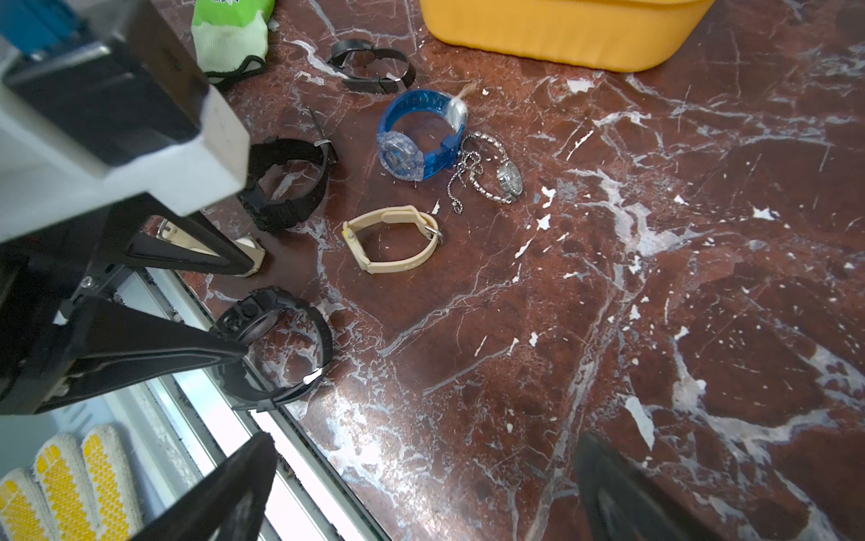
**Question:** How far forward of the tool tip is the chunky black watch located at (250,318), along the tool axis?
**Answer:** 9.5 centimetres.

**Question:** Measured only along the gripper's pointing direction, how far away from the fingertips is the dark watch located at (376,85)?
**Answer:** 25.2 centimetres.

**Question:** Let me know the depth of the green glove.
**Answer:** 33.5 centimetres.

**Question:** Am I supposed to move up or down in my camera frame to point at the dark watch located at (376,85)?
**Answer:** Up.

**Question:** Operator check: the green glove left or right of TCP?
**Answer:** Left.

